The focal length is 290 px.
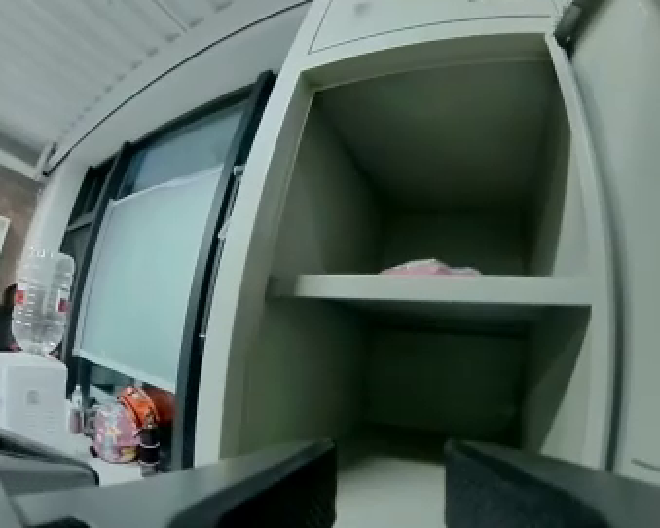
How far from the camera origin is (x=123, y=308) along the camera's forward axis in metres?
1.743

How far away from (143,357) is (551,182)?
74.60 inches

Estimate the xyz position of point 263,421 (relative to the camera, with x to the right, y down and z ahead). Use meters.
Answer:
(-0.067, 0.147, 0.257)

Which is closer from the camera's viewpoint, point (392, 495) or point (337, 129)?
point (392, 495)

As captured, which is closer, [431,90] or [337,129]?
[431,90]

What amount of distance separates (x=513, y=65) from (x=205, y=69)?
6.758ft

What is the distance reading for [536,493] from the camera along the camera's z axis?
44mm

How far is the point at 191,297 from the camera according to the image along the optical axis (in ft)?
4.186

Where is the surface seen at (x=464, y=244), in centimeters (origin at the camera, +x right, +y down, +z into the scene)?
(26.6, -4.3, 54.7)

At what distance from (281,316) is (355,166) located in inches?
11.43

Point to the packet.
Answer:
(429,265)

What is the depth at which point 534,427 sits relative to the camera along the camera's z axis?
0.916ft

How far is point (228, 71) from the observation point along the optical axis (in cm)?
170.7

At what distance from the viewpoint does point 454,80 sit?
0.268 meters

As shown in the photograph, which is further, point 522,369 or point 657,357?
point 522,369

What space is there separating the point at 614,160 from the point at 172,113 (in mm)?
2670

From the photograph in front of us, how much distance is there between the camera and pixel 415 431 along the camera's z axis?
48.6 centimetres

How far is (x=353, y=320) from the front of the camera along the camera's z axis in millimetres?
489
